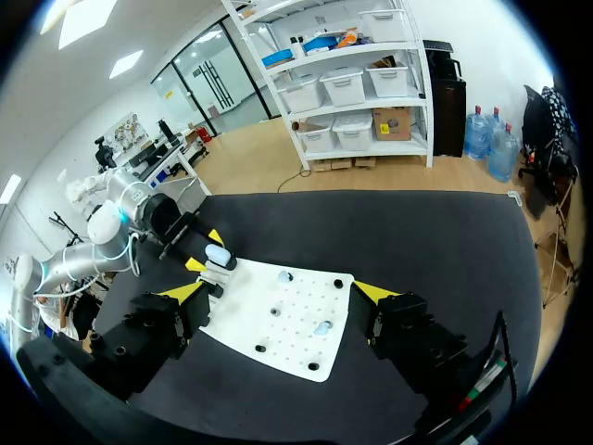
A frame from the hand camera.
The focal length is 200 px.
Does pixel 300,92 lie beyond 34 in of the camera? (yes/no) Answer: Yes.
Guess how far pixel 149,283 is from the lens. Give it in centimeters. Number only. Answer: 43.2
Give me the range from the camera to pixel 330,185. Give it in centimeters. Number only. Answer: 159.2
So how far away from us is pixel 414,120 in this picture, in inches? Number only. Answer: 57.3
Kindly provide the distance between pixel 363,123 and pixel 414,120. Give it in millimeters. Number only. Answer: 726
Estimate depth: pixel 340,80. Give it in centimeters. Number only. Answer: 103.4
